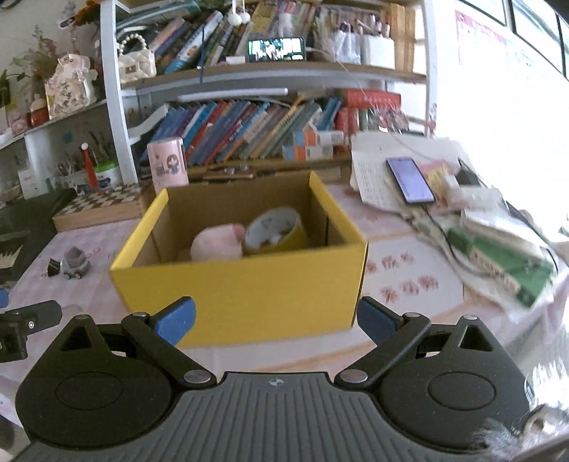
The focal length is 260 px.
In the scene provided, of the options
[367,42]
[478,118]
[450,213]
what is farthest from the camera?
[478,118]

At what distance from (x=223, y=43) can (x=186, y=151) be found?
34.0 cm

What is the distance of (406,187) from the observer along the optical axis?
1.695ft

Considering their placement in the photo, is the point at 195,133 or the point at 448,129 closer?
the point at 195,133

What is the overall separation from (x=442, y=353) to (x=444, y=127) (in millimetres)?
1336

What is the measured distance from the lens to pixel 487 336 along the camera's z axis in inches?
2.41

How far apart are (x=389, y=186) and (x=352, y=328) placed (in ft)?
1.250

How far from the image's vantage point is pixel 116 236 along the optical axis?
0.500 metres

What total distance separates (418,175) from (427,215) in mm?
124

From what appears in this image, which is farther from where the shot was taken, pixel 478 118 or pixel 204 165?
pixel 478 118

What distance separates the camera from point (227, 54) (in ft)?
2.008

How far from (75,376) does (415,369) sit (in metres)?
0.085

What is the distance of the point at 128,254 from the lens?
0.247m

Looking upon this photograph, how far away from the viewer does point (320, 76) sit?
762 millimetres

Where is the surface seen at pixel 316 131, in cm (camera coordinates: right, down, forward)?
(12.3, -30.6, 73.1)

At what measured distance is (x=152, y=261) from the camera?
0.311m

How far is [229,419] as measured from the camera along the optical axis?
4.2 cm

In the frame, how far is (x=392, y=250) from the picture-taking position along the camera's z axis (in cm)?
41.1

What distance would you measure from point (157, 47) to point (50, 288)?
65.1cm

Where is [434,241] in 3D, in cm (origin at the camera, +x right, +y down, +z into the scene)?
(28.6, 1.0, 41.4)

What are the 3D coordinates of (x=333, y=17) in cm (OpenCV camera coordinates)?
(16.3, -60.6, 53.7)

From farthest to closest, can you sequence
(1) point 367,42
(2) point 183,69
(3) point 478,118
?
(3) point 478,118 > (2) point 183,69 > (1) point 367,42

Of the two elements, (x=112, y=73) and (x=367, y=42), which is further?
(x=367, y=42)
